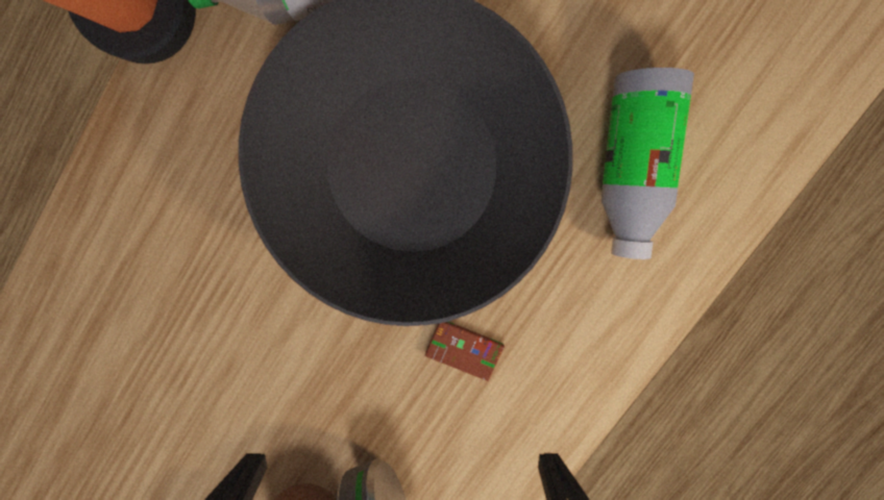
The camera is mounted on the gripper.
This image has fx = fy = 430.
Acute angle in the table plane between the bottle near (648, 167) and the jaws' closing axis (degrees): 87
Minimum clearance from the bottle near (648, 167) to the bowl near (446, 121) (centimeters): 5.0
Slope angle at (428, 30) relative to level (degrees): 56
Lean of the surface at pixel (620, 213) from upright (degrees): 33
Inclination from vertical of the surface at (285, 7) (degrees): 21
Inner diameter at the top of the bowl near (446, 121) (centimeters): 22.3
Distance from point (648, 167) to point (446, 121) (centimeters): 15.7
